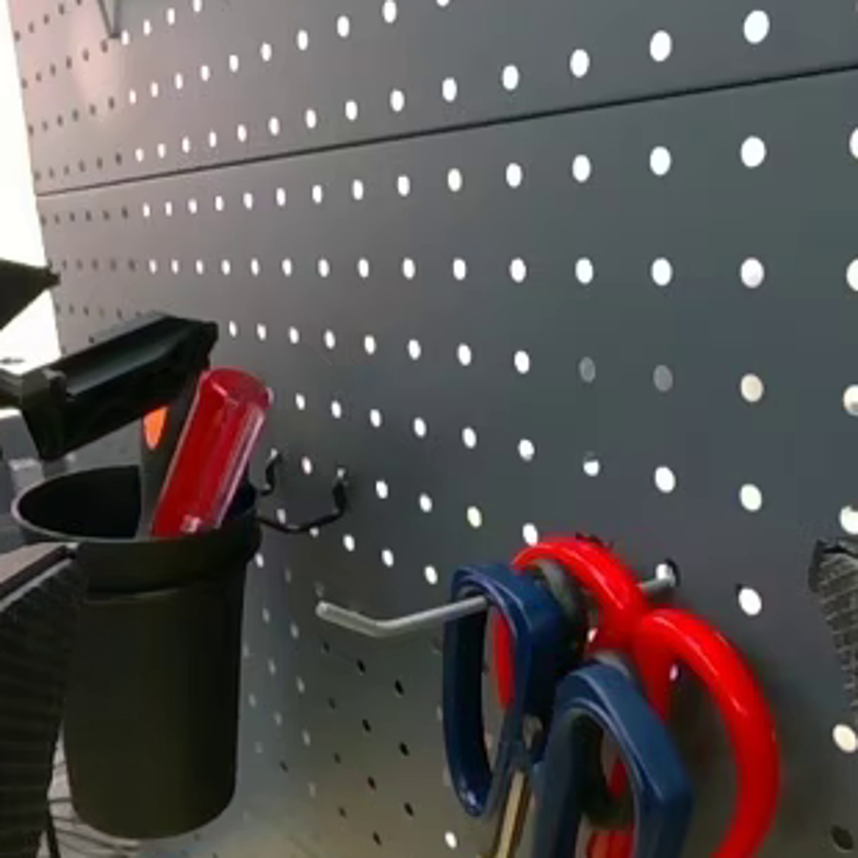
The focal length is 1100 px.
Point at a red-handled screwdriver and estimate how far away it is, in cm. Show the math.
Position in the image: (206, 446)
Edges: (175, 445), (246, 470)
Span in the image = √((246 - 175)² + (470 - 445)²) = 75 px
True span ≈ 2.4 cm
Distance from the camera = focal length · true span / span in the image = 1100 · 2.4 / 75 = 35.2 cm
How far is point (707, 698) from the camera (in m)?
0.24
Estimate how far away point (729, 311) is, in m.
0.22
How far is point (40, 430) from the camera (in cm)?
30.3
